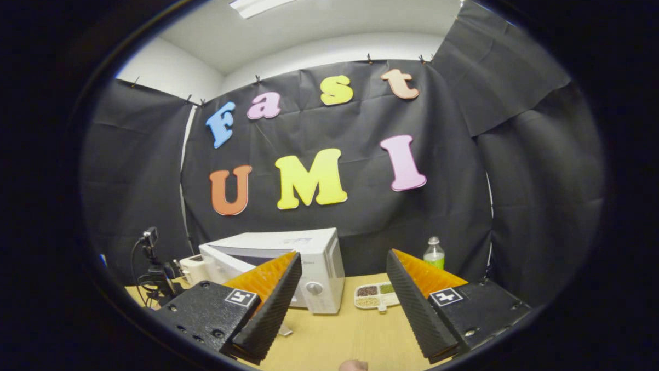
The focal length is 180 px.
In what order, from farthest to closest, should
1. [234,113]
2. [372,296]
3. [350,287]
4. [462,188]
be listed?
[234,113]
[462,188]
[350,287]
[372,296]

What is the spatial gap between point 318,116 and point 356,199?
54.8 cm

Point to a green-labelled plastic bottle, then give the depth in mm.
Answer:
(434, 252), 388 mm

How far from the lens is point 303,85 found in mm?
934

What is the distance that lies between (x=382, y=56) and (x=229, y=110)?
45.90 inches

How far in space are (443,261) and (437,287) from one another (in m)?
0.436

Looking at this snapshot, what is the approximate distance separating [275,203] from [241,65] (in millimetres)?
2016

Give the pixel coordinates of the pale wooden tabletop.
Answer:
(348, 339)

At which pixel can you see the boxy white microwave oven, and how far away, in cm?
[322,268], 37.3 cm

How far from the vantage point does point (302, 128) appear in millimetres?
901

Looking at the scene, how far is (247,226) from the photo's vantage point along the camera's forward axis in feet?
2.799

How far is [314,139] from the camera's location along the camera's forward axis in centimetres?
88.8

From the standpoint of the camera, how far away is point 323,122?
88.6cm

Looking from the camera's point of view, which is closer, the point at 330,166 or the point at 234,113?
the point at 330,166

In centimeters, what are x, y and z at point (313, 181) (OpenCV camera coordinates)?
(-7.8, -2.4, 85.1)

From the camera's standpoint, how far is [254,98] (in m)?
0.972

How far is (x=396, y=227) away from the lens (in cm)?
72.3

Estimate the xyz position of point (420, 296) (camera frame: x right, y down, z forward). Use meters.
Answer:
(0.049, 0.069, 0.068)

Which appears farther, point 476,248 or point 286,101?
point 286,101

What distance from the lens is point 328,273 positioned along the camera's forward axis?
1.258 feet
